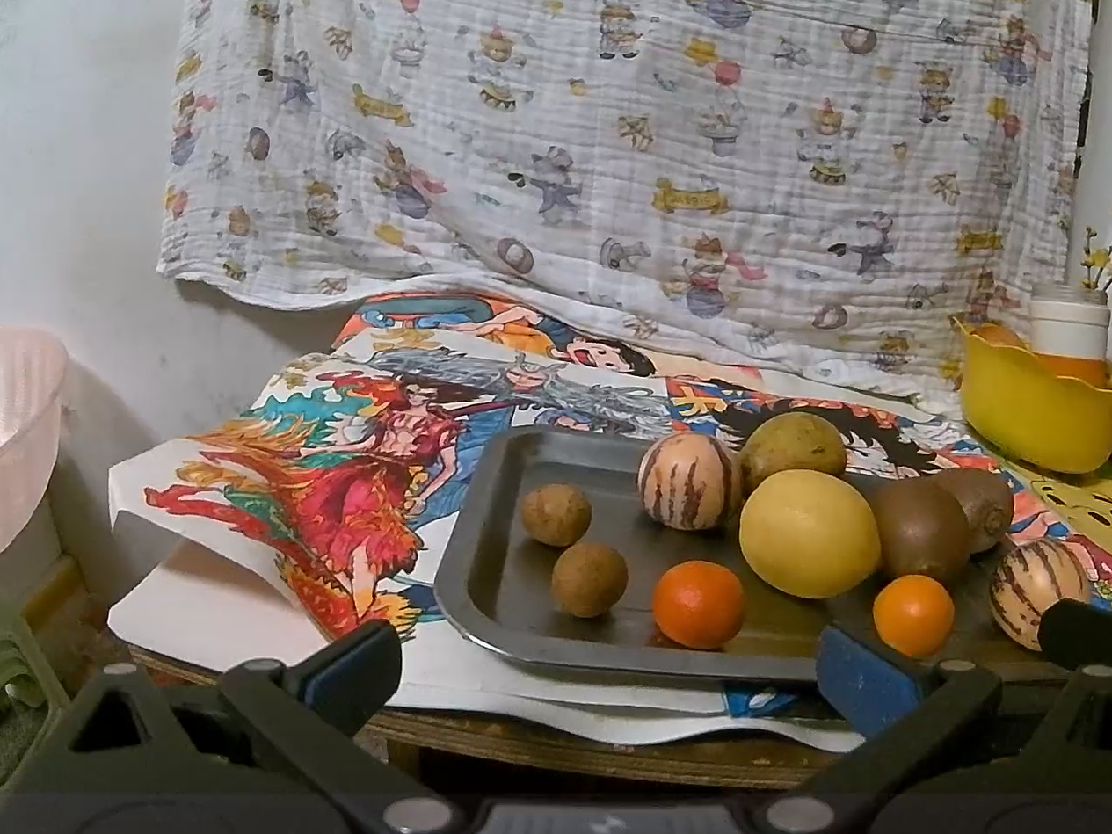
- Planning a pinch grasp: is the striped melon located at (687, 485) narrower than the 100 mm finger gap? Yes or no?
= yes
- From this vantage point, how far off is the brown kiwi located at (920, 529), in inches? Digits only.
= 11.2
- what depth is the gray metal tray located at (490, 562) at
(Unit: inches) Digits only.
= 10.0
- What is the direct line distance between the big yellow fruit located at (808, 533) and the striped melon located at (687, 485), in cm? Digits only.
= 6.7
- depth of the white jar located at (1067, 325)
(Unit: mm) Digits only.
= 460
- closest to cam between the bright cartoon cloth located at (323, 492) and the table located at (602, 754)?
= table
